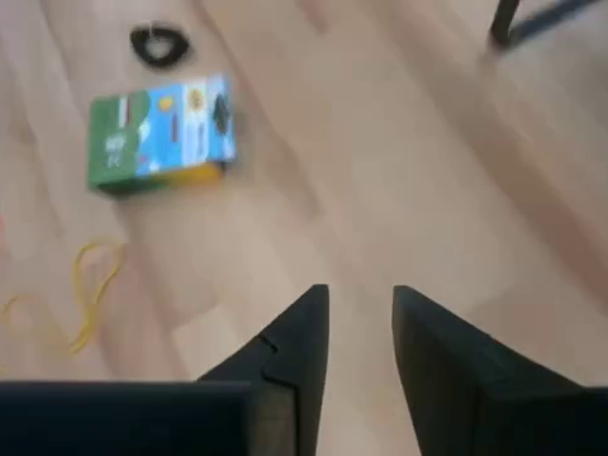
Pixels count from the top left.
(1) Find the distance between pixel (432, 289) and pixel (523, 80). Give it in centimetres. Roughly is fine.
Solution: about 17 cm
(2) Find the distance between pixel (321, 338) and pixel (413, 343). Give it in centimetres. Roughly is fine.
Solution: about 2 cm
(3) Find the distance between pixel (221, 285) and pixel (508, 27). Give it in centimetres. Roughly is fine.
Solution: about 27 cm
(4) Would you say pixel (523, 80) or pixel (413, 343) is farther from the camera?
Solution: pixel (523, 80)
(5) When you look at this photo, can you tell me which of the two, pixel (321, 338) or pixel (508, 27), is positioned farther away from the camera that took it?
Solution: pixel (508, 27)
(6) Estimate the camera's range to pixel (145, 343). Give it in centimetres. Roughly is fine.
Solution: about 29 cm
(7) the depth at pixel (221, 285)? Give it in centimetres. Roughly is fine.
Solution: about 29 cm
(8) Looking at this photo, what's the depth of pixel (432, 289)? Give it in centimetres. Roughly is fine.
Solution: about 26 cm
